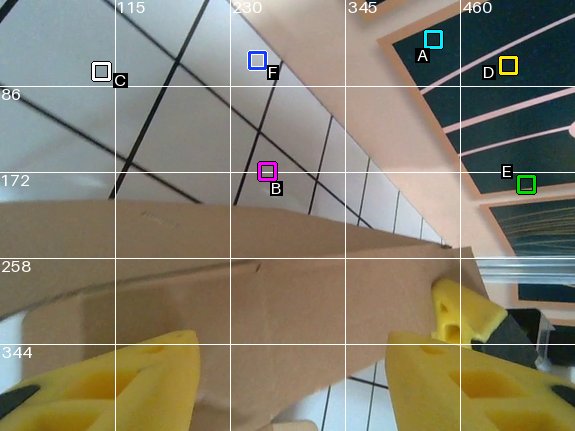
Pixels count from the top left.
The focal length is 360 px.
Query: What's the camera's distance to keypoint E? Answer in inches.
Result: ~19.4 inches
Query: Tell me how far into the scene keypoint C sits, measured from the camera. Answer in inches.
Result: ~9.8 inches
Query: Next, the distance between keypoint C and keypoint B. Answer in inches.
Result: ~6.6 inches
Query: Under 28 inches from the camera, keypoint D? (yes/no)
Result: Yes
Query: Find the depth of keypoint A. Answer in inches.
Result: ~13.1 inches
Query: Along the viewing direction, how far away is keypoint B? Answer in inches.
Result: ~14.2 inches
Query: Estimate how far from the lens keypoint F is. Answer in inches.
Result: ~14.4 inches
